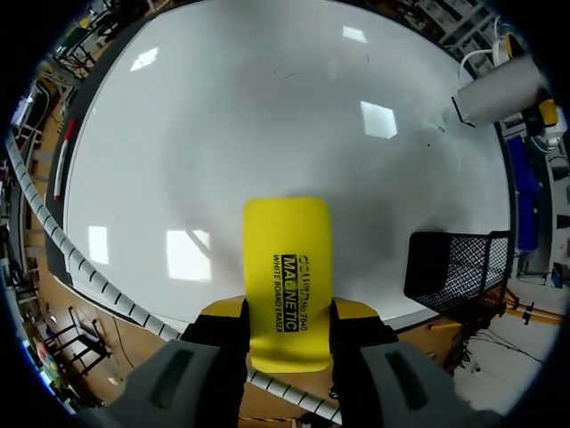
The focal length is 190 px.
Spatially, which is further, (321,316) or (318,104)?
(318,104)

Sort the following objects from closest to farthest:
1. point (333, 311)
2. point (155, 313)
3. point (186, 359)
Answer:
point (186, 359) < point (333, 311) < point (155, 313)

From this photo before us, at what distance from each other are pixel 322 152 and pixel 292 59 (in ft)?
0.424

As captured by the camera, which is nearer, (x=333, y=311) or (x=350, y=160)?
(x=333, y=311)

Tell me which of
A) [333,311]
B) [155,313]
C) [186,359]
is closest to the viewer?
[186,359]

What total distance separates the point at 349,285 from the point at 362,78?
23.5cm

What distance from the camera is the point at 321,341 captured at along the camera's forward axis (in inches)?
3.38

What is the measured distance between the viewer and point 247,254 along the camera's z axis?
0.302 ft

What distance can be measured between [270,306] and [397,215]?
0.149 m

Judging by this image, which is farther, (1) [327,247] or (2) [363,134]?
(2) [363,134]

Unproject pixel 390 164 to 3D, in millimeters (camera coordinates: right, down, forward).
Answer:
(103, -55, 167)

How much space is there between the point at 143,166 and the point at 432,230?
0.321 meters

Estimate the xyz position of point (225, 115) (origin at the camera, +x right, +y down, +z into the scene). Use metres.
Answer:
(-0.061, -0.098, 0.153)

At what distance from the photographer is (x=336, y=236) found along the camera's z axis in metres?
0.159

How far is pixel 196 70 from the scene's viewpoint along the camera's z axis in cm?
15.1

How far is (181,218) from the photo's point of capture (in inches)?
5.79

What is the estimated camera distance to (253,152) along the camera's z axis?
0.155m

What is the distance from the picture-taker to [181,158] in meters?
0.148

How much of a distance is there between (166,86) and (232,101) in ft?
0.332

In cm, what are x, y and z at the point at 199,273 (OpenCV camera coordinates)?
(-7.9, 4.8, 14.7)

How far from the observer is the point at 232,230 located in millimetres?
151

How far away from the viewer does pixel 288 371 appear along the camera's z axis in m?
0.082

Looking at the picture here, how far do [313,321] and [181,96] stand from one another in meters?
0.237
